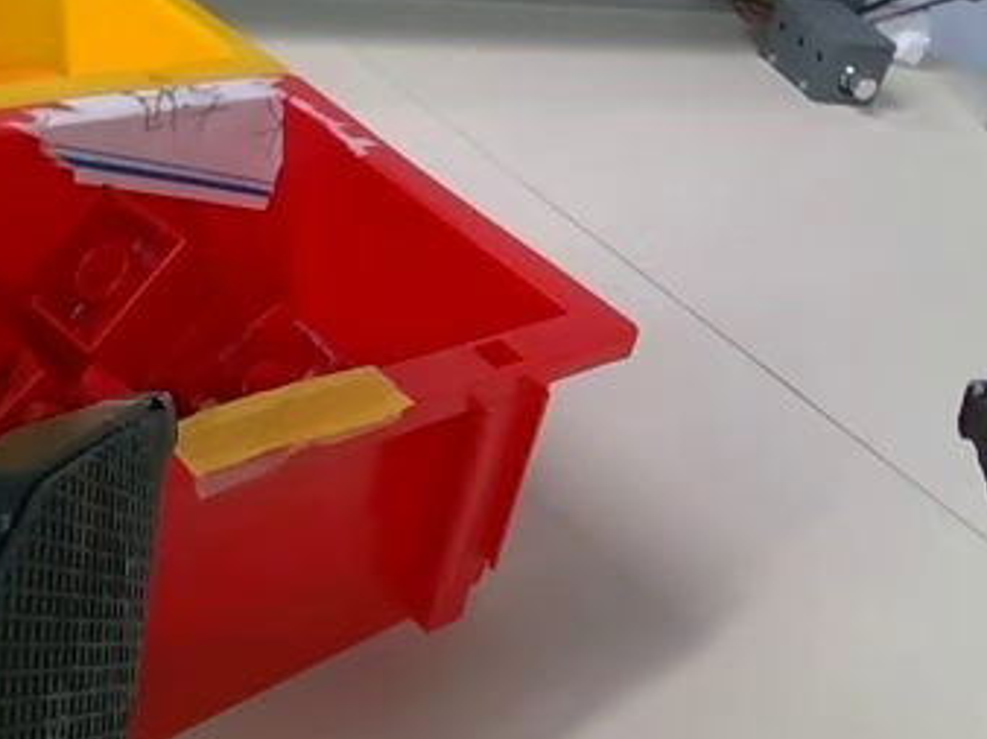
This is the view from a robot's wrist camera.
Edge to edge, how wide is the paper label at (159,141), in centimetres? Just about 2.3 centimetres.
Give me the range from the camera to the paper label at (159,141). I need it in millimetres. Approximately 251 millimetres.
